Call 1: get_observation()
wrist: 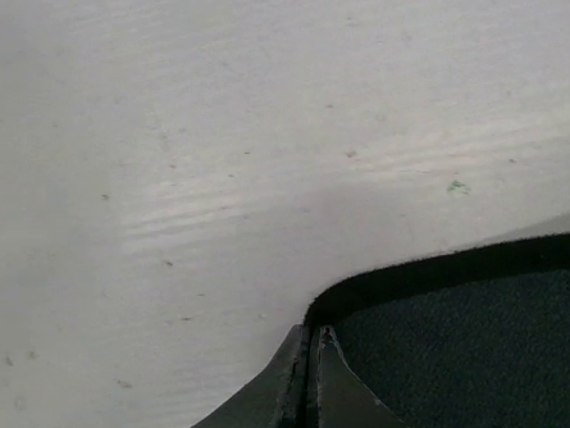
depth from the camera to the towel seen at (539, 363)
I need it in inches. Approximately 5.4 inches.
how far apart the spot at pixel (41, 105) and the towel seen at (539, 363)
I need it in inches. Approximately 6.6 inches.
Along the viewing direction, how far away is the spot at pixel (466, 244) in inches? Approximately 5.6 inches.
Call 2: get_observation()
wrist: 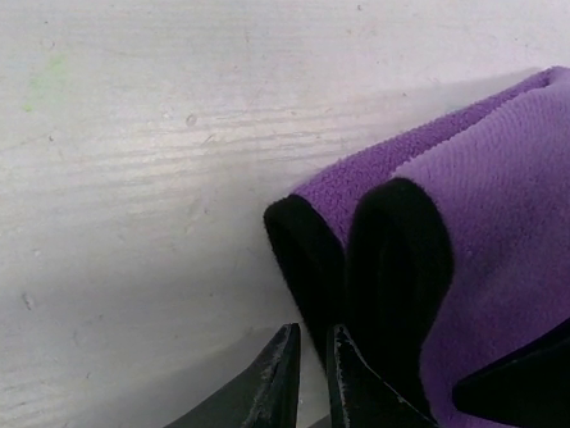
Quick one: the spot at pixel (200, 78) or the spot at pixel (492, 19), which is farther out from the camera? The spot at pixel (492, 19).
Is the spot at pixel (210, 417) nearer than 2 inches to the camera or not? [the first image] No.
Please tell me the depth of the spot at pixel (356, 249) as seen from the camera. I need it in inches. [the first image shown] Approximately 5.8 inches.
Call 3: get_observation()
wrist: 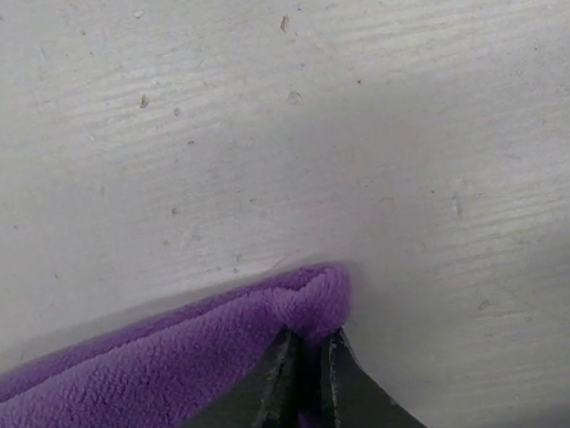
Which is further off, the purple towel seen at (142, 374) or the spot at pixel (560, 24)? The purple towel seen at (142, 374).
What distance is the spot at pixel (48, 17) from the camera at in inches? Approximately 5.7 inches.
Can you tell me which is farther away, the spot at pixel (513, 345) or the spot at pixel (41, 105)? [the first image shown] The spot at pixel (41, 105).
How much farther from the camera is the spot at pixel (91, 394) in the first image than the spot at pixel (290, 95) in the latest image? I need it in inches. 0.9 inches.
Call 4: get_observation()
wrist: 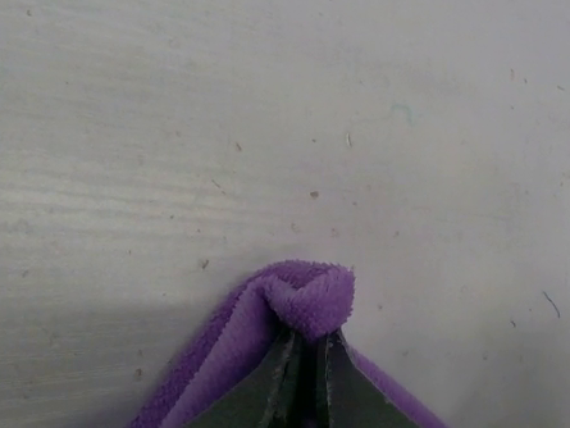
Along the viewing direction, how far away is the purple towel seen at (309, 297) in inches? Approximately 5.1 inches.
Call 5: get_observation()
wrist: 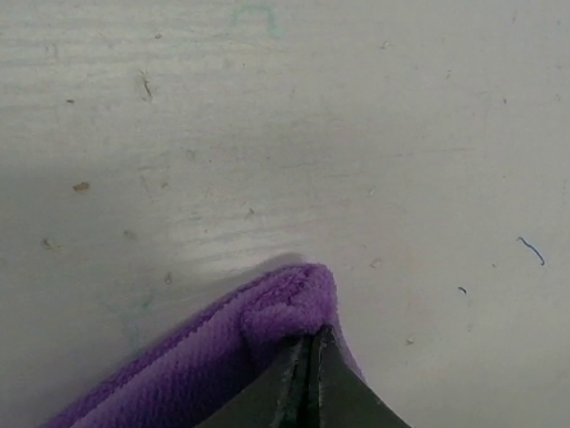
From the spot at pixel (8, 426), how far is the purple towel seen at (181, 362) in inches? Approximately 1.7 inches.
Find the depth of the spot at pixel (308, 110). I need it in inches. Approximately 6.0 inches.
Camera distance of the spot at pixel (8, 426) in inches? Approximately 4.9 inches.
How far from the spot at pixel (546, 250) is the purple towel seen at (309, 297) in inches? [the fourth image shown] Approximately 8.1 inches.
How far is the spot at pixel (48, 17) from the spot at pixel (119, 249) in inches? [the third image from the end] Approximately 2.6 inches.
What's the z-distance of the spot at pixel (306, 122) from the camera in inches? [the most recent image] Approximately 6.0 inches.
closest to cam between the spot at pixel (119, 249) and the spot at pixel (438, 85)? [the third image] The spot at pixel (438, 85).
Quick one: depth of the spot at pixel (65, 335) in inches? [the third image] Approximately 6.5 inches.
